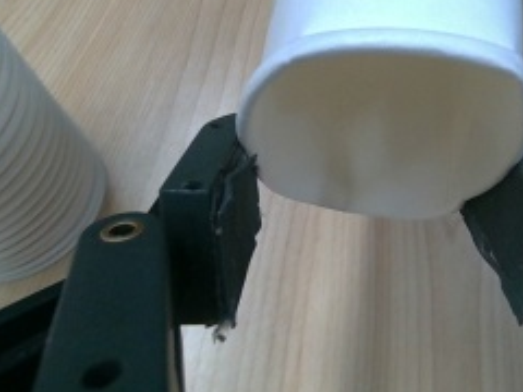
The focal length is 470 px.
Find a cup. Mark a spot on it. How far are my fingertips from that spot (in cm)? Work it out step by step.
Where the fingertips would meet: pixel (375, 165), depth ~ 11.2 cm
Cup: pixel (388, 107), depth ~ 7.9 cm
Forward = object depth - fingertip depth = 7.9 - 11.2 = -3.3 cm
Right of the fingertips ~ -0.1 cm
Down from the fingertips ~ -1.0 cm
Straight-line distance = sqrt(forward**2 + right**2 + down**2) = sqrt((-3.3)**2 + (-0.1)**2 + (-1.0)**2) = 3.4 cm
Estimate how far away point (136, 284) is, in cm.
6.3
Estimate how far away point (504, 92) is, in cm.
7.3
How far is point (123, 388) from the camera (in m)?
0.05
